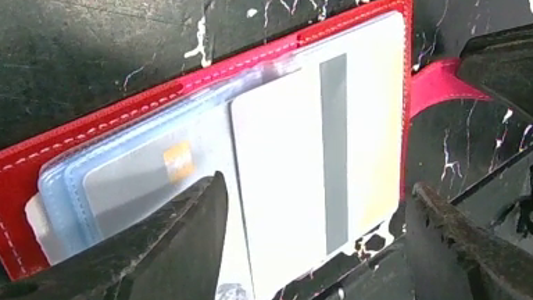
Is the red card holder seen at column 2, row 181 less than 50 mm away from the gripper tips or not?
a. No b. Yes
a. No

